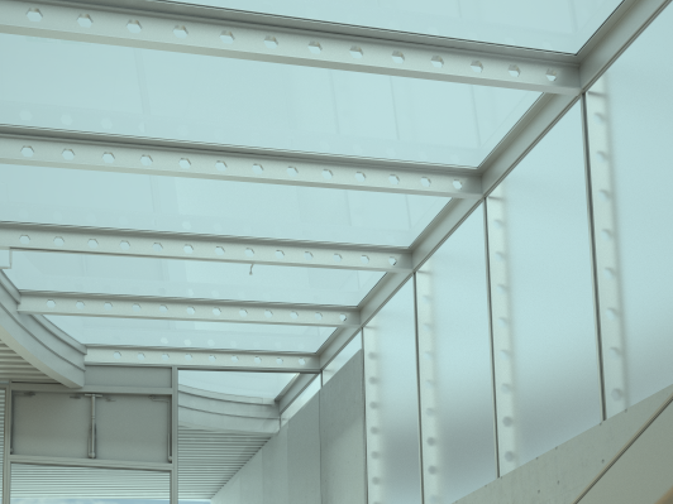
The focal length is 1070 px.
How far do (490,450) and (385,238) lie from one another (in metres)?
2.87

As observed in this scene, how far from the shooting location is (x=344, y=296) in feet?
41.5

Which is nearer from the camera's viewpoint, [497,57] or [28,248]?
[497,57]

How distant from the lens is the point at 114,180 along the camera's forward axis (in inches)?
383

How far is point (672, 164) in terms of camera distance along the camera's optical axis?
284 inches

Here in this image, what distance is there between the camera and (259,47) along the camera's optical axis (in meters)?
7.81

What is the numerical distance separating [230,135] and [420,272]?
2933 millimetres

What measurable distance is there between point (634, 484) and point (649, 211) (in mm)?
3497

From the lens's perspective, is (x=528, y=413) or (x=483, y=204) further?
(x=483, y=204)

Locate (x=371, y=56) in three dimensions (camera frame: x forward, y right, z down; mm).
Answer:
(8069, 245, -1273)

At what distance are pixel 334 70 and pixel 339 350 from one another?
5823 mm

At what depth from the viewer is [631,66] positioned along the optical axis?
7912 mm

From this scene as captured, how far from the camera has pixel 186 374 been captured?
13.9 metres

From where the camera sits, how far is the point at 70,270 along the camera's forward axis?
11.5 meters

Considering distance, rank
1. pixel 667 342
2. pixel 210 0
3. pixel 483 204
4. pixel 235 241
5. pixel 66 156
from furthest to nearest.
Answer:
pixel 235 241 > pixel 483 204 > pixel 66 156 > pixel 210 0 > pixel 667 342

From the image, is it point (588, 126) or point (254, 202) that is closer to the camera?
point (588, 126)

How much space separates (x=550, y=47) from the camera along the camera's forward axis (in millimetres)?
8395

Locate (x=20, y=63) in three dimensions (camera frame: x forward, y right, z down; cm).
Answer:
(810, -215, -121)

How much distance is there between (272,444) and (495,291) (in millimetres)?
5284

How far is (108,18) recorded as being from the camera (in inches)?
297

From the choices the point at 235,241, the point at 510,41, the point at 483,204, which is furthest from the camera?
the point at 235,241

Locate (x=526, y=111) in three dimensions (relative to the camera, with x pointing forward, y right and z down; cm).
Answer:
(919, 152, -106)

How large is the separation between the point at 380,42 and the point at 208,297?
4988mm
